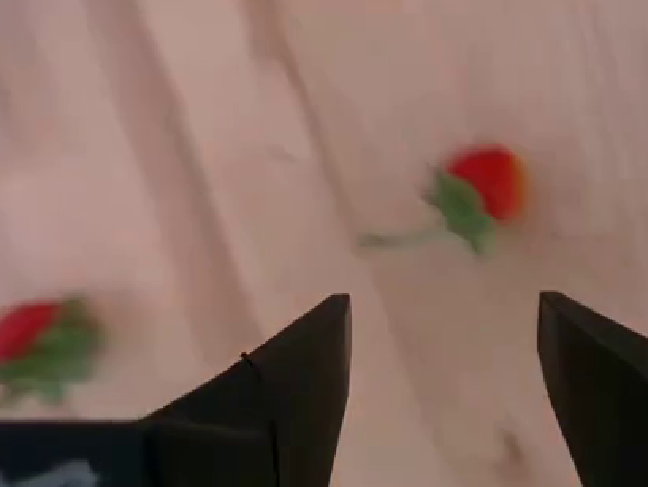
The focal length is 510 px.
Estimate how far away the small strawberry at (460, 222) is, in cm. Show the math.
True size ≈ 2.6 cm
Edges: (430, 189), (484, 249)
Size in pixels = √((484 − 430)² + (249 − 189)²) = 81 px
Depth = focal length × true size / size in pixels = 510 × 2.6 / 81 = 16.4 cm
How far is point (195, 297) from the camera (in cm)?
19.3
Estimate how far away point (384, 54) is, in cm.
16.7
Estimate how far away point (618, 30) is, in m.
0.152
